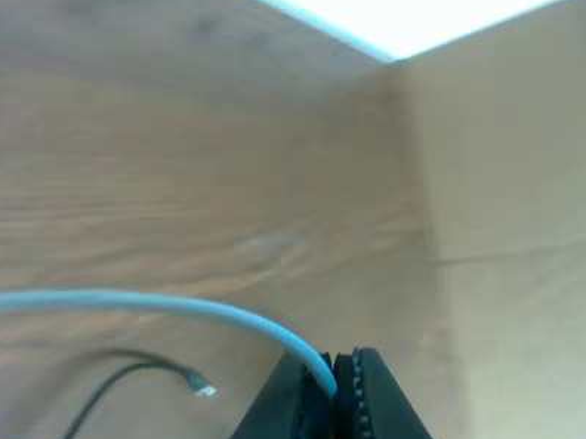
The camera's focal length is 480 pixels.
- Say the depth of pixel (323, 136). Roughly is fine.
- roughly 66 centimeters
- In this picture, how far from the camera is pixel (153, 243)? Roughly is fine.
- roughly 40 centimeters
- Please compare pixel (2, 185) and pixel (355, 284) and say which is nearer to the camera.
- pixel (2, 185)
- Find the distance between pixel (234, 102) and the camera. Roughly is fine.
- roughly 52 centimeters
- Is pixel (80, 283) out past 20 centimeters from the camera?
- yes
